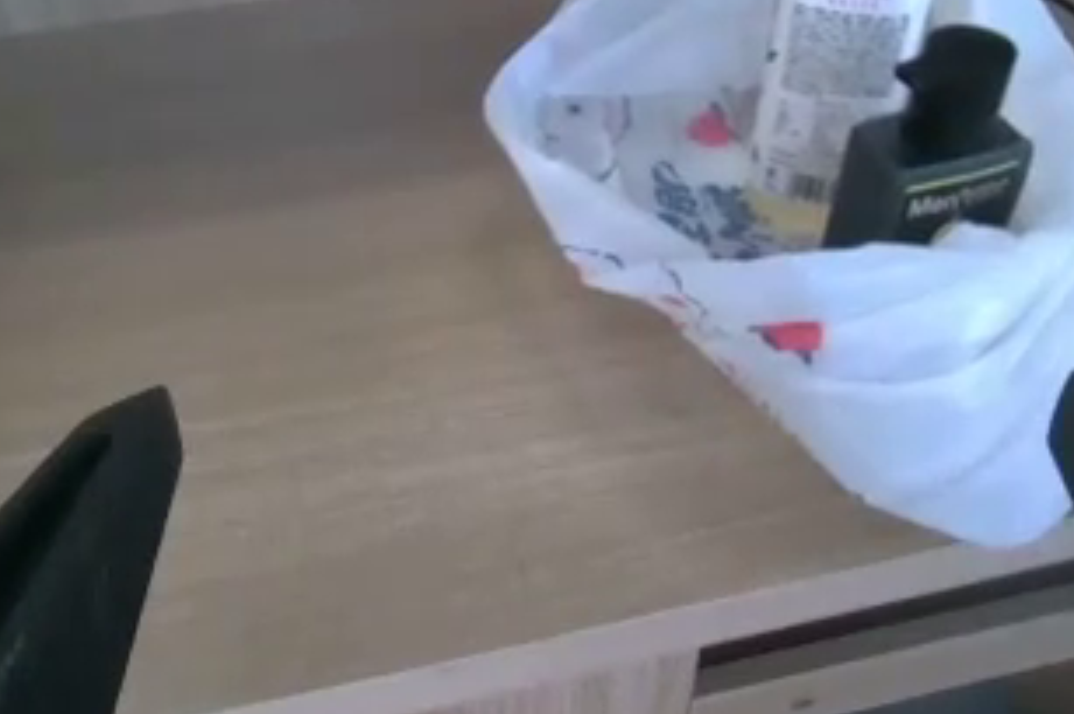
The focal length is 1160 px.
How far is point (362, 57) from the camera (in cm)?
60.9
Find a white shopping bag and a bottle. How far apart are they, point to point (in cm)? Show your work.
White shopping bag: at (904, 348), depth ≈ 36.4 cm
Bottle: at (935, 173), depth ≈ 39.9 cm
Gap across the image ≈ 7.0 cm
Depth gap = 39.9 − 36.4 = 3.5 cm
Total distance = √(gap across the image² + depth gap²) = √(7.0² + 3.5²) = 7.8 cm
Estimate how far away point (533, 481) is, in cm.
43.2
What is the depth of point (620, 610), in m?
0.398
